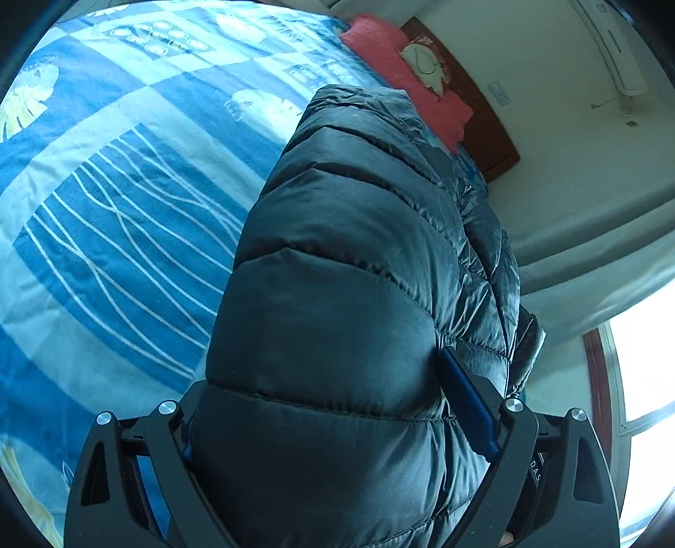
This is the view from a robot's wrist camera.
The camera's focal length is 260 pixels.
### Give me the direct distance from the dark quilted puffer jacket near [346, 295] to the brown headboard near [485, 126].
~172.2cm

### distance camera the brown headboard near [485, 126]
~118.5cm

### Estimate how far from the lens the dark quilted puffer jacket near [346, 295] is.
~8.2cm

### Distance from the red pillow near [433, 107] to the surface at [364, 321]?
~127.0cm

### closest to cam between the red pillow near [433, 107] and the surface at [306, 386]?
the surface at [306, 386]

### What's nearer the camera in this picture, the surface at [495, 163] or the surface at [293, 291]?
the surface at [293, 291]

